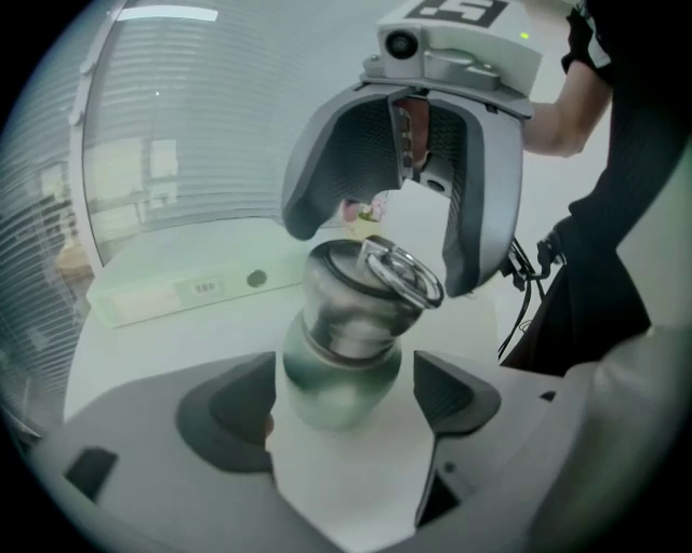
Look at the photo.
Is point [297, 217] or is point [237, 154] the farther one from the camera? I'd go with point [237, 154].
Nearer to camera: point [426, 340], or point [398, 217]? Going with point [426, 340].
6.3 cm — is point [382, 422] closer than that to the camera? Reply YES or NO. NO.
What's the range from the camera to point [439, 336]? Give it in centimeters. Depth: 22.8 cm.
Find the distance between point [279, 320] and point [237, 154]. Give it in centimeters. It's about 40.9 cm.
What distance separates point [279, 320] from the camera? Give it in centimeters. It's about 19.4 cm away.
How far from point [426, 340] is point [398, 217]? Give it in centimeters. Close to 56.2 cm.
